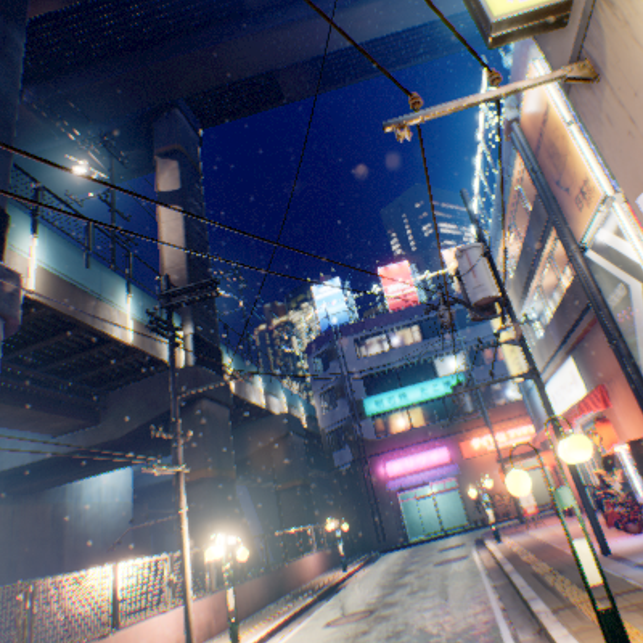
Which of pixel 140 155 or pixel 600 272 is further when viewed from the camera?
pixel 140 155

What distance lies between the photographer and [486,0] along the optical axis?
4.96 metres

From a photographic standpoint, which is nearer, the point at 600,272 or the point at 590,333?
the point at 600,272

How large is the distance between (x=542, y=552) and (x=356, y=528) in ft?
84.3

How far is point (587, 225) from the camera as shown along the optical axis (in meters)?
12.3

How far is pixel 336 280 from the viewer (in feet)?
146

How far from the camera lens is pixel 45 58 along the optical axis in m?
25.7

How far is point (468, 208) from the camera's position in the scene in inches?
592

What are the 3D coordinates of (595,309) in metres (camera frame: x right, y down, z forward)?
(7.30, -0.36, 13.26)

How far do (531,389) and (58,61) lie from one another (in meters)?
29.6

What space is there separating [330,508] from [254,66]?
5956 centimetres

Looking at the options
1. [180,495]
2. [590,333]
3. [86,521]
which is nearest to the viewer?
[180,495]

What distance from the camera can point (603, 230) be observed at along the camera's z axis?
11.4 m

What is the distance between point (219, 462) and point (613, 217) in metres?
18.2

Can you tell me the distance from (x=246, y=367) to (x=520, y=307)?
16.6 m

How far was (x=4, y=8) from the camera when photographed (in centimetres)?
1523

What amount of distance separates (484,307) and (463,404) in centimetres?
1489

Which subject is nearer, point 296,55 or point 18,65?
point 18,65

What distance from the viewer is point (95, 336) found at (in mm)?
19285

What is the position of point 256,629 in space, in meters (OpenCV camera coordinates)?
(-1.64, 8.02, 15.31)

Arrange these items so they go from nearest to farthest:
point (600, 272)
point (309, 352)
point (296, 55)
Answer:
1. point (600, 272)
2. point (296, 55)
3. point (309, 352)

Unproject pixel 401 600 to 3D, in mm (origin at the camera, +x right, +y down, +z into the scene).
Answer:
(2213, 7281, 14916)

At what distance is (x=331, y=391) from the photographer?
4242cm
